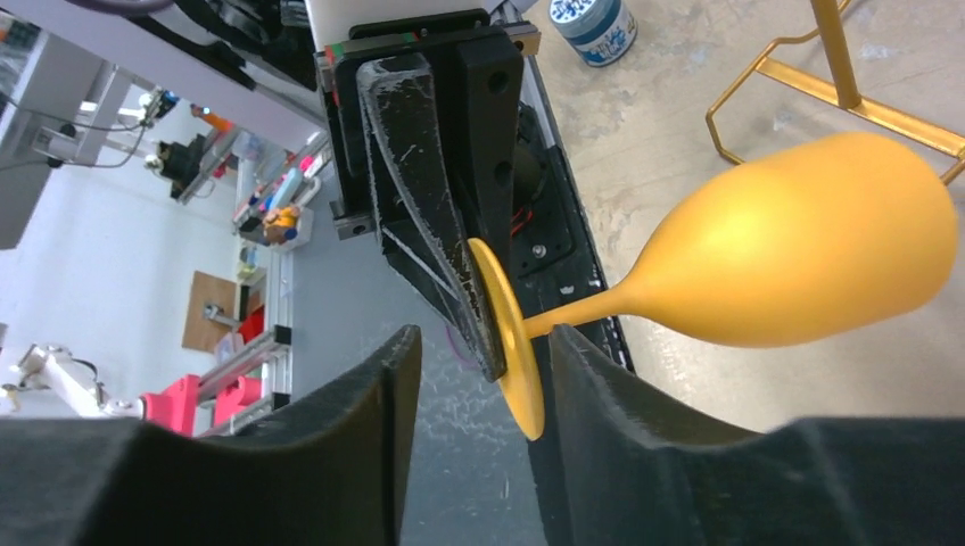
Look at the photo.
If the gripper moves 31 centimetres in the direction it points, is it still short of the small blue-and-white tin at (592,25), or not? Yes
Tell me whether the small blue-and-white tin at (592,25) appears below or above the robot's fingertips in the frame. Above
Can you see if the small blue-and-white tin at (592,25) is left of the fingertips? No
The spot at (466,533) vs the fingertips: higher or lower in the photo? Lower
